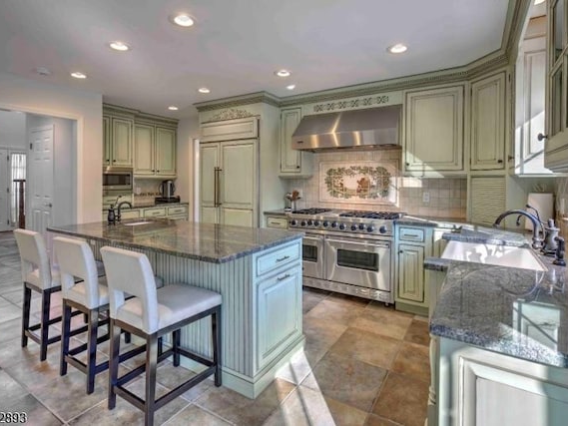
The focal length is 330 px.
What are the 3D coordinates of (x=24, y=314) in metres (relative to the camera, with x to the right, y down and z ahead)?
(-1.99, 0.78, 2.60)

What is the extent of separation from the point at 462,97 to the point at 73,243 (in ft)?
11.7

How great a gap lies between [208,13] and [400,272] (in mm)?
2838

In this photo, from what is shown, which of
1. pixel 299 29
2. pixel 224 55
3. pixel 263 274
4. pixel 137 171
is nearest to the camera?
pixel 263 274

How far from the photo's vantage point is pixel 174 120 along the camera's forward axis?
6023 millimetres

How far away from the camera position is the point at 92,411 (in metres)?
1.90

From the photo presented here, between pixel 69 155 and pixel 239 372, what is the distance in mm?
3726

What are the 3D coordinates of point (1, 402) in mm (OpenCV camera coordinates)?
(-1653, 1112, 1992)

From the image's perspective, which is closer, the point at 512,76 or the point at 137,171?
the point at 512,76

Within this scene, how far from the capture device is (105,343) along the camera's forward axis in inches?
105

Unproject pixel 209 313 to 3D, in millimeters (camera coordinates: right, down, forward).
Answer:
(-450, 609, 2020)

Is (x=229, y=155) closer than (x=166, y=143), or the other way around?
(x=229, y=155)

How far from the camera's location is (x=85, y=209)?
4.21 meters

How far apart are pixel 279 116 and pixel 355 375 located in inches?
133

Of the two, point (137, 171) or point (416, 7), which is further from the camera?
point (137, 171)

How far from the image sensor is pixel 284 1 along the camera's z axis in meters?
2.13

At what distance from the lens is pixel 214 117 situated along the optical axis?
15.6 ft

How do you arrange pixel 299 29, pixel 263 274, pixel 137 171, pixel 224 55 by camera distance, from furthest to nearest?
pixel 137 171 → pixel 224 55 → pixel 299 29 → pixel 263 274

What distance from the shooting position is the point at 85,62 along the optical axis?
3.20 m

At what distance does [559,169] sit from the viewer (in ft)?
4.40

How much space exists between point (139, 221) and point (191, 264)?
3.91 ft

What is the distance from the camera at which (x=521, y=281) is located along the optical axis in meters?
1.30

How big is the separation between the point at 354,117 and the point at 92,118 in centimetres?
326
